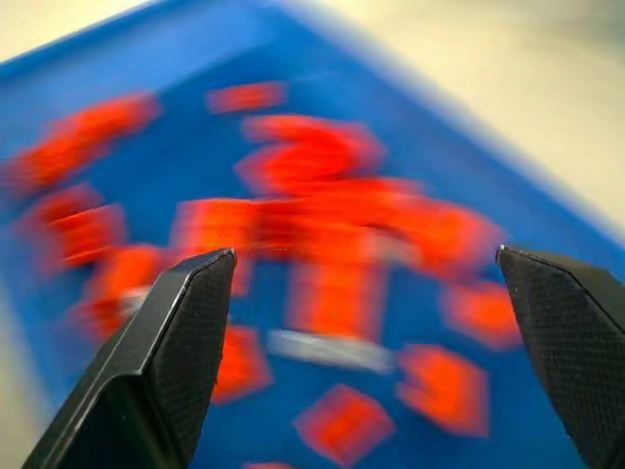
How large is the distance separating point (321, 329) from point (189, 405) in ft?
0.359

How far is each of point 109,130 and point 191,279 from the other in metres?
0.210

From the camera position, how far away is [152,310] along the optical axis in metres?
0.068

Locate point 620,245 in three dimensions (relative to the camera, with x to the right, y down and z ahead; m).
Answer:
(0.121, 0.004, 0.148)

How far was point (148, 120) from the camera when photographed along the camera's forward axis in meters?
0.249

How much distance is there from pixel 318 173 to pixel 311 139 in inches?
0.91

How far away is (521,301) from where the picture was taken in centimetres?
9.2

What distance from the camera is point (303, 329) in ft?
0.574

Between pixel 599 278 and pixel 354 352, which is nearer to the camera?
pixel 599 278

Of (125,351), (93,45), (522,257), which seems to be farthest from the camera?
(93,45)

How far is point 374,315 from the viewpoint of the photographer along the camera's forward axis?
0.176m

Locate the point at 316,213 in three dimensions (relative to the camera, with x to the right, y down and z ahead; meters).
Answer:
(0.005, -0.011, 0.199)

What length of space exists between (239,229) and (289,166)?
0.045m

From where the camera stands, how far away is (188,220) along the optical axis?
20.7 cm

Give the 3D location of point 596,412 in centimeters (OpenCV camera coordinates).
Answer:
(5.1, 3.1, 6.7)

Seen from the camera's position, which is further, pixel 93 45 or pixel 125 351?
pixel 93 45

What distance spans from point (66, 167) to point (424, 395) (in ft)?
0.762

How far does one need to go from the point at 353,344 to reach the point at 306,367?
0.023 metres

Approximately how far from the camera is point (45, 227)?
20.7cm

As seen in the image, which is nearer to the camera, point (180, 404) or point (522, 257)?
point (180, 404)

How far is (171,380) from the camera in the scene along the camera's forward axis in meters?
0.063

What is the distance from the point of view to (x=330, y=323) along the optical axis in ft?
0.574

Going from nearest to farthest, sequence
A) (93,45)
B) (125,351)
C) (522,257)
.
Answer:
(125,351) < (522,257) < (93,45)
